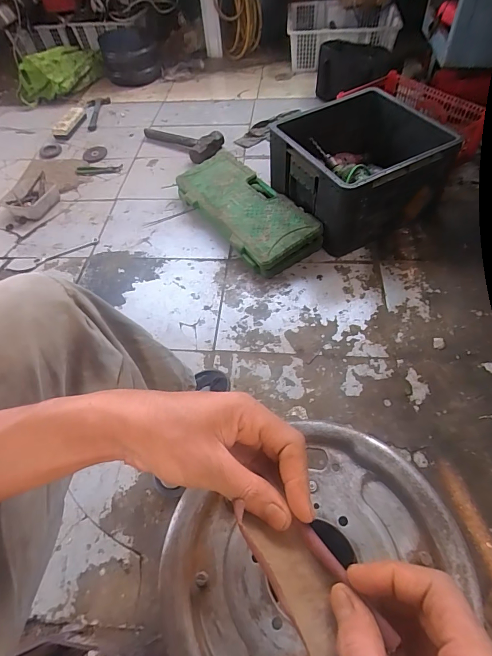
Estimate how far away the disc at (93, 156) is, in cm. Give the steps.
Edge pixels: (82, 158), (107, 150)
Actual size ≈ 9.7 cm
Size in the image = √((107 - 82)² + (158 - 150)²) = 26 px
Focal length ≈ 380 px
Depth = focal length × actual size / size in the image = 380 × 9.7 / 26 = 141.8 cm
